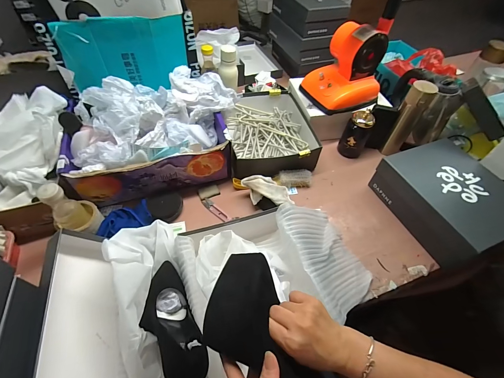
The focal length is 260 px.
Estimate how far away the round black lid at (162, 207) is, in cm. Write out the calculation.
Opposite edges: (146, 205), (183, 205)
Actual size parallel to the image plane ~ 9.8 cm
Size in the image = 183 - 146 = 37 px
Distance from the camera = focal length * actual size / size in the image = 260 * 9.8 / 37 = 68.9 cm
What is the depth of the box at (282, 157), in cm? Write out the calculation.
Opposite edges: (231, 145), (321, 145)
Actual size parallel to the image plane ~ 29.4 cm
Size in the image = 321 - 231 = 90 px
Distance from the camera = focal length * actual size / size in the image = 260 * 29.4 / 90 = 84.9 cm
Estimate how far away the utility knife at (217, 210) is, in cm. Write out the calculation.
Opposite edges: (203, 199), (227, 221)
Actual size parallel to the image plane ~ 8.9 cm
Size in the image = sqrt((227 - 203)**2 + (221 - 199)**2) = 33 px
Distance from the camera = focal length * actual size / size in the image = 260 * 8.9 / 33 = 70.1 cm
